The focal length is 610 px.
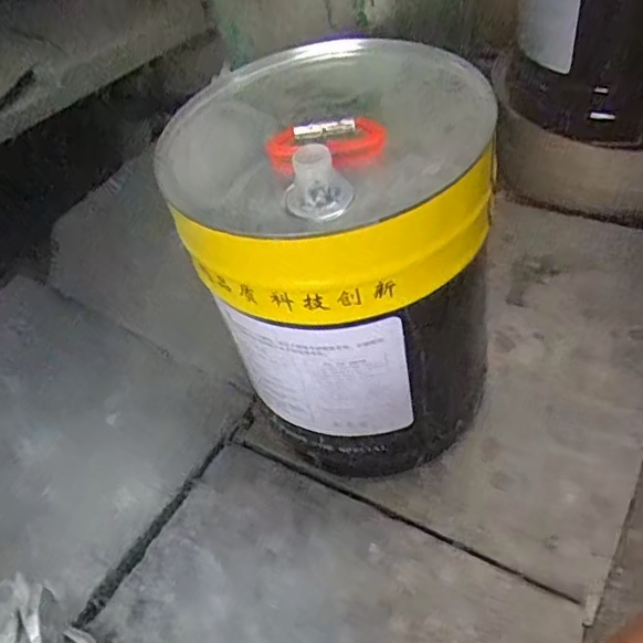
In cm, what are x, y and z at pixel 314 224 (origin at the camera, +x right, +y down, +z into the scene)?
(-0.5, -6.5, 41.3)

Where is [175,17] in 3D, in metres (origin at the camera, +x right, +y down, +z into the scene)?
(-0.286, -0.596, 1.211)

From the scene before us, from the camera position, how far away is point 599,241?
80.0 centimetres

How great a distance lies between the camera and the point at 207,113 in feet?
1.752

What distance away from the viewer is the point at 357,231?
39.1 centimetres

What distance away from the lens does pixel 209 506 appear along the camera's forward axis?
65.1cm

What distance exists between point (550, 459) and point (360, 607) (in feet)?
0.796

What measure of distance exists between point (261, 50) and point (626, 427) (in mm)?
700

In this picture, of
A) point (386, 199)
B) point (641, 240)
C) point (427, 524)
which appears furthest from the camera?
point (641, 240)

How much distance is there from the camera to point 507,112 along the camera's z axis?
859mm

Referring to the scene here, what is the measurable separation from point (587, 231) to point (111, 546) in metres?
0.695

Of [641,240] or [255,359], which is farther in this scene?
[641,240]

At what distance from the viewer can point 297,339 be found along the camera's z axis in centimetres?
48.2

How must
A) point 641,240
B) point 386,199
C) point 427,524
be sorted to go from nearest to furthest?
point 386,199, point 427,524, point 641,240

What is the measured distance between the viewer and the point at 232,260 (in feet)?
1.440

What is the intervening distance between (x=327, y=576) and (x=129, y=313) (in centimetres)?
45.4

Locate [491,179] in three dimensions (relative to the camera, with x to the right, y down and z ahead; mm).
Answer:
(126, -105, 453)

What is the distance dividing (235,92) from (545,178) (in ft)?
1.733

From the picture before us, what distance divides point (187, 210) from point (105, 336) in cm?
45.6

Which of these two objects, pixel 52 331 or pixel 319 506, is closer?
pixel 319 506

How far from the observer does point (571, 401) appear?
66.3 cm

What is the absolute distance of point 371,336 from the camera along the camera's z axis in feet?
1.549

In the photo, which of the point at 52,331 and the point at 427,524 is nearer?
the point at 427,524
